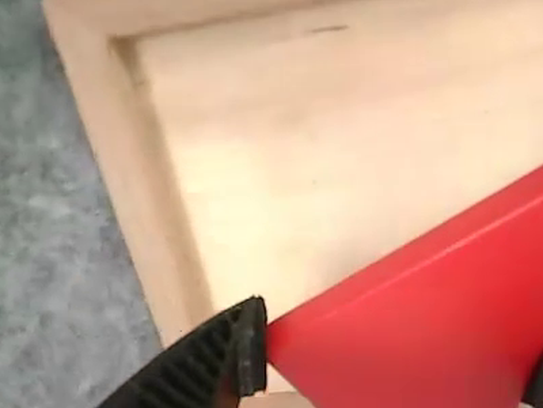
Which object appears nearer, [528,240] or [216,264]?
[528,240]

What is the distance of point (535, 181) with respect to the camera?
0.093m

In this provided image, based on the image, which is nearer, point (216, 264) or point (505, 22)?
point (505, 22)

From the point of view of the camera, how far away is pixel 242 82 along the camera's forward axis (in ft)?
0.442

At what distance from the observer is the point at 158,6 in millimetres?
124

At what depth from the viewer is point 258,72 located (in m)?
0.133

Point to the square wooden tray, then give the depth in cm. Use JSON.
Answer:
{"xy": [95, 142], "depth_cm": 13.8}

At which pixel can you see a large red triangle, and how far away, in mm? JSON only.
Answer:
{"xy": [447, 336], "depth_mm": 105}

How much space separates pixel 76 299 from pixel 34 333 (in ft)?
0.058

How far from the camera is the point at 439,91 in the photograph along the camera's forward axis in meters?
0.130

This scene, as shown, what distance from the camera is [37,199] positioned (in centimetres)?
15.5

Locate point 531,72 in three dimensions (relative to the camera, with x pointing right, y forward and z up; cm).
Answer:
(5.5, 12.6, 2.8)

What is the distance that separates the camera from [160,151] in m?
0.143

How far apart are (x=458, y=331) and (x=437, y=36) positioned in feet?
0.199

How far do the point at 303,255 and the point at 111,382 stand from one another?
7.0 centimetres

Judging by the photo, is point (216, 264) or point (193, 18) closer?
point (193, 18)

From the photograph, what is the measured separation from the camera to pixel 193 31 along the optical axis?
13.0 centimetres

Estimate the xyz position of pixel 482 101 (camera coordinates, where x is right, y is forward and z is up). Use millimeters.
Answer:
(46, 130, 22)

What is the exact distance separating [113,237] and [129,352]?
1.43 inches
